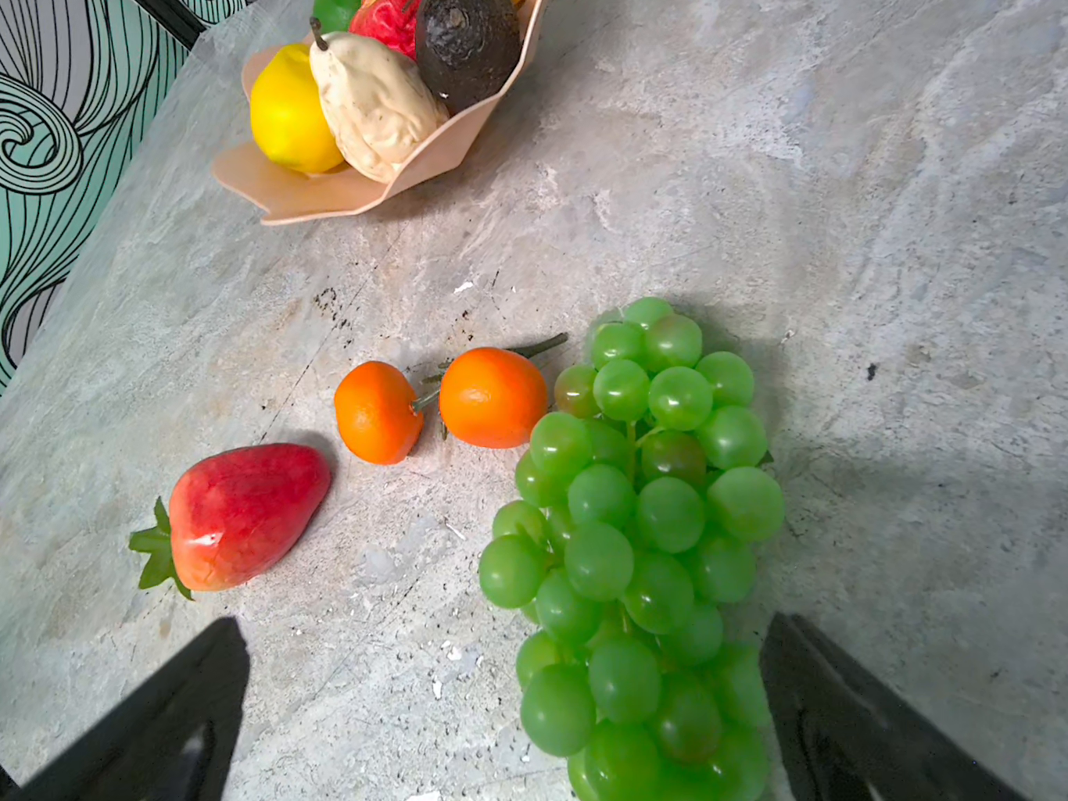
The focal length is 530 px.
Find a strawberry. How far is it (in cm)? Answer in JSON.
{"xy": [241, 517], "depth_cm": 23.5}
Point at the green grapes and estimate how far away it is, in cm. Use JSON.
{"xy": [632, 517], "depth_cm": 14.2}
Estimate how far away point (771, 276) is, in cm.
19.9
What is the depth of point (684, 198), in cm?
23.2
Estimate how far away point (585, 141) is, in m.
0.276
